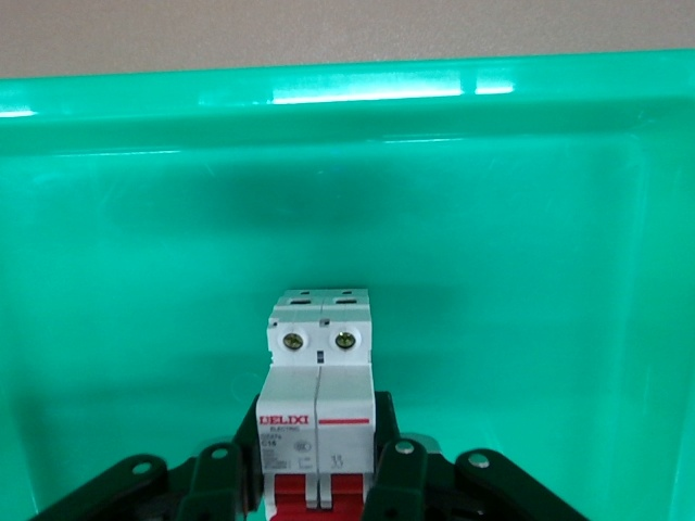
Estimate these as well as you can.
the point at 369,255–the point at 262,26 distance (m):
0.10
measured depth of the white circuit breaker at 317,369 (m):
0.14
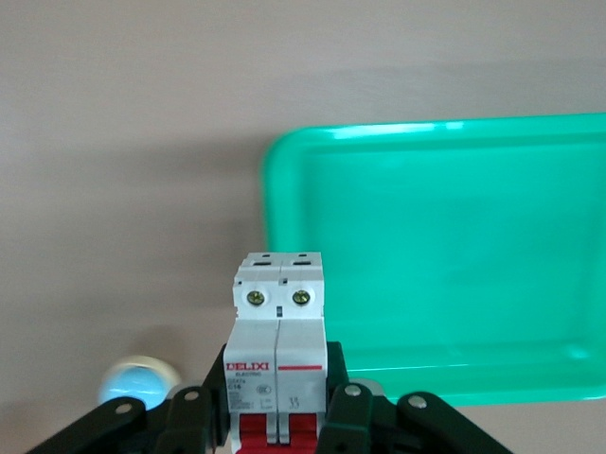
the point at 565,50–the point at 124,348 distance (m):
0.47
measured depth of the point at 124,348 (m):
0.36
